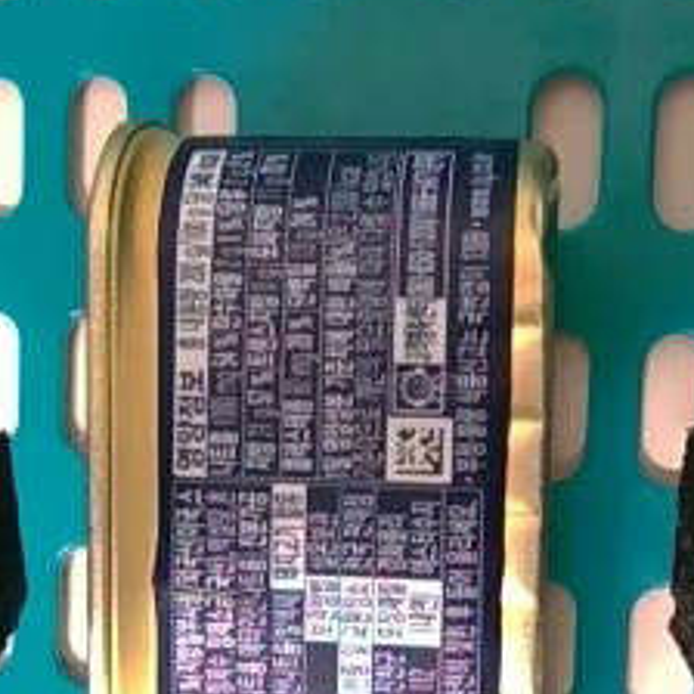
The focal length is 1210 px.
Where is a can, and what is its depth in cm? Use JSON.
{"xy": [336, 543], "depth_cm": 13.1}
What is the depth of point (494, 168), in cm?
13.1
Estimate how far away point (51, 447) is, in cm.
19.4
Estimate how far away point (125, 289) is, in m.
0.133
